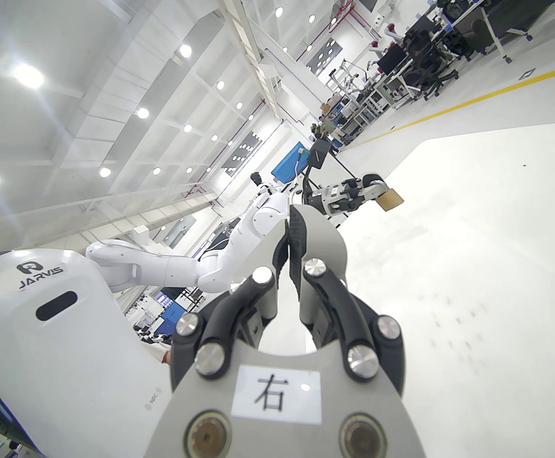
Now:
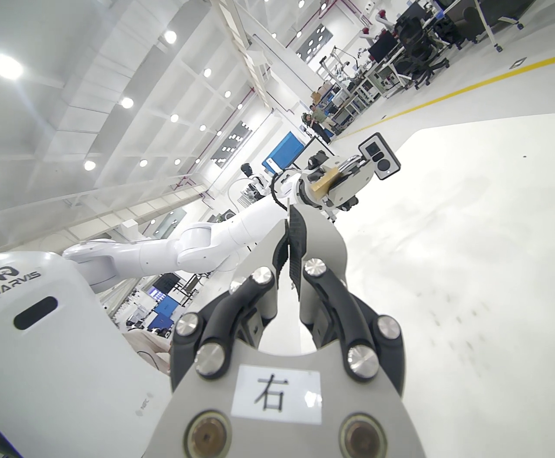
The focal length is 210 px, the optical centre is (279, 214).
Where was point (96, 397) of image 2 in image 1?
[107, 389]
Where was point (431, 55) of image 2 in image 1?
[440, 67]
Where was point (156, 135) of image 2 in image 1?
[169, 144]
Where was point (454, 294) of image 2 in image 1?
[454, 297]
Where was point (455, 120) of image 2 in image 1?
[464, 130]
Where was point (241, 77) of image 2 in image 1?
[253, 90]
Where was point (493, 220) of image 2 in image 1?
[493, 226]
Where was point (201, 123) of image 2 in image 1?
[213, 133]
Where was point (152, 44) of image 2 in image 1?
[168, 57]
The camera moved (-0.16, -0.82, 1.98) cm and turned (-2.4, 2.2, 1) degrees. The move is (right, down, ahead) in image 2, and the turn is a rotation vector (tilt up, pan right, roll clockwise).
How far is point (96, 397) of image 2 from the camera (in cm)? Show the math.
Match in image 1: (107, 389)
Lens distortion: too large to triangulate
Depth ≈ 28.2 cm
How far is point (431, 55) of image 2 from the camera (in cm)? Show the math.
Match in image 1: (440, 67)
Lens distortion: too large to triangulate
Depth ≈ 310.6 cm
